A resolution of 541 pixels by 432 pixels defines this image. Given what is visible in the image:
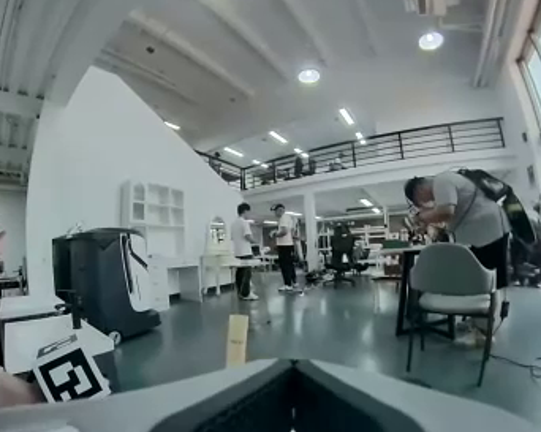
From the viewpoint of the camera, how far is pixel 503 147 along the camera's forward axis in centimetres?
384.3

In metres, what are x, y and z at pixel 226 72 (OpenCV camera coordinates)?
(-1.348, -4.297, 6.646)

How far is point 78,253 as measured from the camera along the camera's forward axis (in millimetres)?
1878

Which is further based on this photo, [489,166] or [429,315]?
[489,166]

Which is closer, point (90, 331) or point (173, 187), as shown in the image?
point (90, 331)

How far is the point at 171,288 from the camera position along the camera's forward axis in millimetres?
3819

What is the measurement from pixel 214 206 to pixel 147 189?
1.609m

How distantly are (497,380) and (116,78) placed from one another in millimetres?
5479

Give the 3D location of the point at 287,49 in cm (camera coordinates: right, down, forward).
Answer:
(36.6, -459.1, 594.0)

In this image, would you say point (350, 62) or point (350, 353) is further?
point (350, 62)

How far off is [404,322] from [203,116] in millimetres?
8987

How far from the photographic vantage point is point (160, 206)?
3.659 meters

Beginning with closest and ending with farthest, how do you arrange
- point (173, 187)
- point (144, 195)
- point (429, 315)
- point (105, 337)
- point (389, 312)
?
point (105, 337), point (429, 315), point (389, 312), point (144, 195), point (173, 187)

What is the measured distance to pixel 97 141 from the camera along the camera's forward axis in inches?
116.97

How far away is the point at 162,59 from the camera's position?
5.787 meters

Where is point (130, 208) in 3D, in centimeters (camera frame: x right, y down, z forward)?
(-200.7, -14.1, 322.0)

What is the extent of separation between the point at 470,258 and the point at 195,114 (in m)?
9.209

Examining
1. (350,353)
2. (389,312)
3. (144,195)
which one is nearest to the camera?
(350,353)

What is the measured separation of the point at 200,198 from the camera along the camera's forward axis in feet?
15.061

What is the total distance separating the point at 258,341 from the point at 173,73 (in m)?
7.425

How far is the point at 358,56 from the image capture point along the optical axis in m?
5.883

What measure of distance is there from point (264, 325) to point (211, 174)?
3.504 metres

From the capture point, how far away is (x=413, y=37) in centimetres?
463.5
